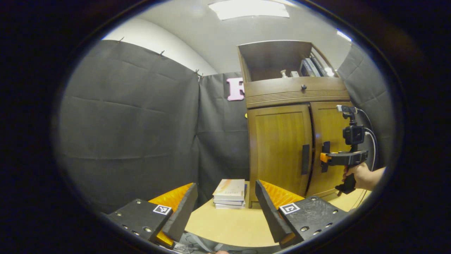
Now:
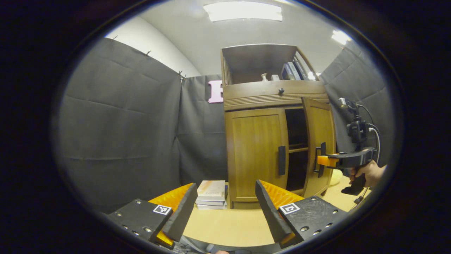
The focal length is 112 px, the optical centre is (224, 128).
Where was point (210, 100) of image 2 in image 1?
[229, 98]
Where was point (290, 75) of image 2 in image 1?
[309, 71]
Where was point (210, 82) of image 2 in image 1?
[228, 79]
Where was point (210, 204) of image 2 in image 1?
[228, 203]
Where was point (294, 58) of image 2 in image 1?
[311, 54]
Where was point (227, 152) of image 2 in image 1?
[250, 150]
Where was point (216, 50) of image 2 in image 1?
[231, 48]
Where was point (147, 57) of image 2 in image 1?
[161, 57]
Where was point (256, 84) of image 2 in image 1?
[277, 81]
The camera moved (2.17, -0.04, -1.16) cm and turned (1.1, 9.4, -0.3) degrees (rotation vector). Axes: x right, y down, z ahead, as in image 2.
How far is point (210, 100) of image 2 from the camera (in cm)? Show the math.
Same point in image 1: (229, 98)
Lens distortion: too large to triangulate
Depth ≈ 128.2 cm
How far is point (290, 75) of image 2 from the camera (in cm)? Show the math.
Same point in image 1: (309, 71)
Lens distortion: too large to triangulate
Depth ≈ 62.2 cm
